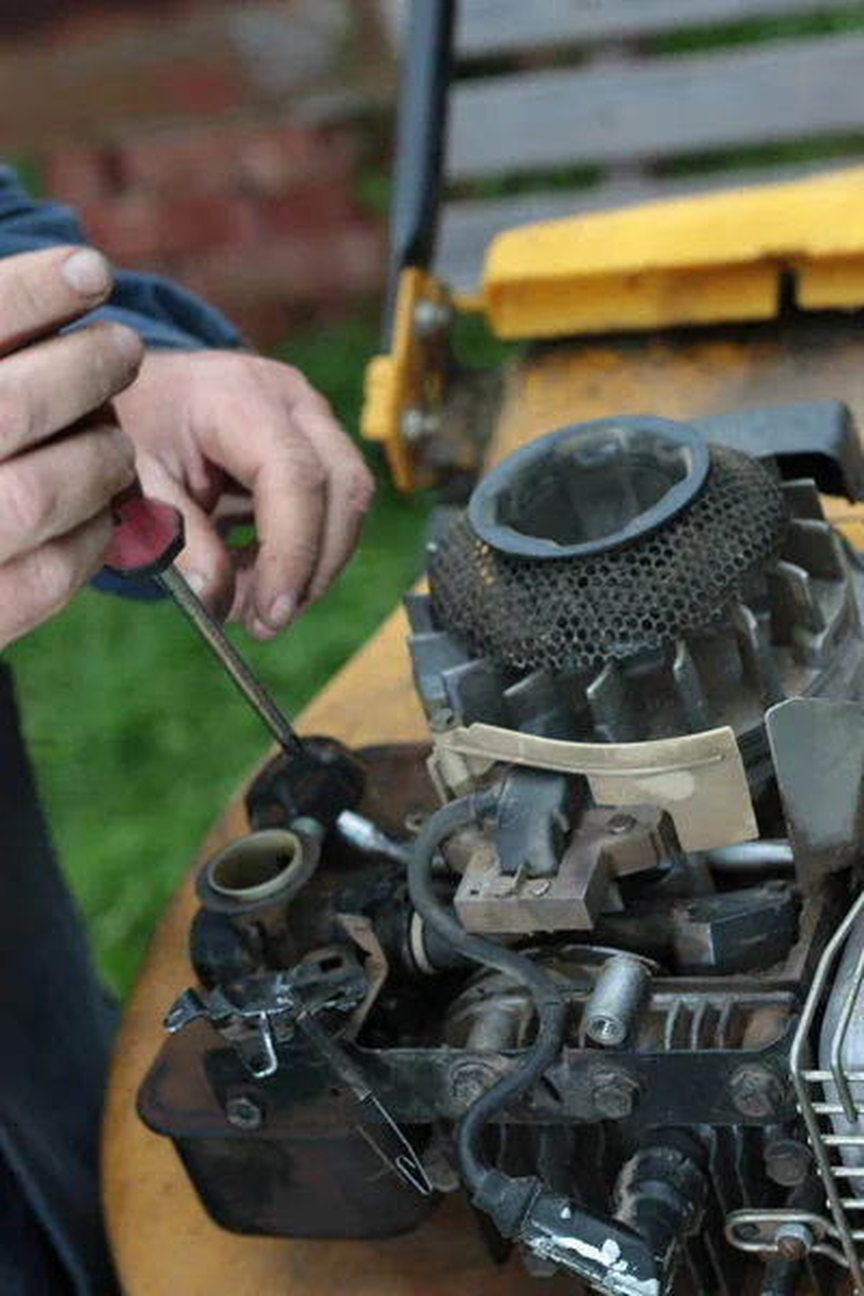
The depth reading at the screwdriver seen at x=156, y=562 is 921mm.
